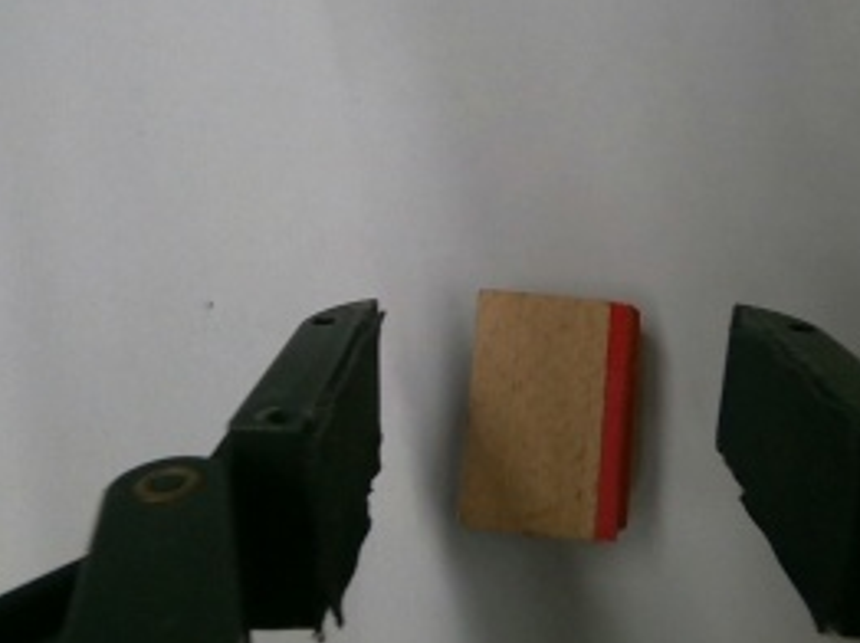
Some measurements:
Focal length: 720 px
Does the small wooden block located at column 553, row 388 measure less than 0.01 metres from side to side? No
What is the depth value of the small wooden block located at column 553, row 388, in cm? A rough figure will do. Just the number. 11
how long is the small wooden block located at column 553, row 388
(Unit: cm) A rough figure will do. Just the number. 3
